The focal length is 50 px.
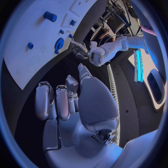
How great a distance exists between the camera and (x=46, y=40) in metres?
0.115

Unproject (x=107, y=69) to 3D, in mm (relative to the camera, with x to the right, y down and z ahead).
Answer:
(1418, -648, 2424)

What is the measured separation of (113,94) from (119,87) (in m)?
0.319

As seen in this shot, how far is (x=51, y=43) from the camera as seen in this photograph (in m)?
0.154

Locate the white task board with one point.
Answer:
(25, 59)

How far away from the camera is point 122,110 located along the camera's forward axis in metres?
0.976

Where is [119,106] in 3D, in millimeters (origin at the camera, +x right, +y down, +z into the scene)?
(1109, 557, 1120)

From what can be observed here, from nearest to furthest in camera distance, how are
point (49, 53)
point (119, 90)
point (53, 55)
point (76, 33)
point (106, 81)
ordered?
point (49, 53)
point (53, 55)
point (76, 33)
point (119, 90)
point (106, 81)

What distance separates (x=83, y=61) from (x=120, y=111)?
5.009 ft

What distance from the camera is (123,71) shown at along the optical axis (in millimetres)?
1539

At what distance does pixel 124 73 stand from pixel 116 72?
374mm

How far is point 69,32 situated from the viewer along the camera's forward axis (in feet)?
0.620

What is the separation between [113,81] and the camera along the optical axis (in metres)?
1.756

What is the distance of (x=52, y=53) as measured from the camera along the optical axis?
20.5cm

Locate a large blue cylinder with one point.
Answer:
[50, 16]

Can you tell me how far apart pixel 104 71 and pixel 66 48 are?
1.956 m

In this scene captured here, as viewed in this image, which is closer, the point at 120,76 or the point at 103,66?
the point at 120,76

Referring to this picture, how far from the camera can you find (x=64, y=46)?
284mm

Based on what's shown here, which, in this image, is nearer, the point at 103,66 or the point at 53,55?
the point at 53,55
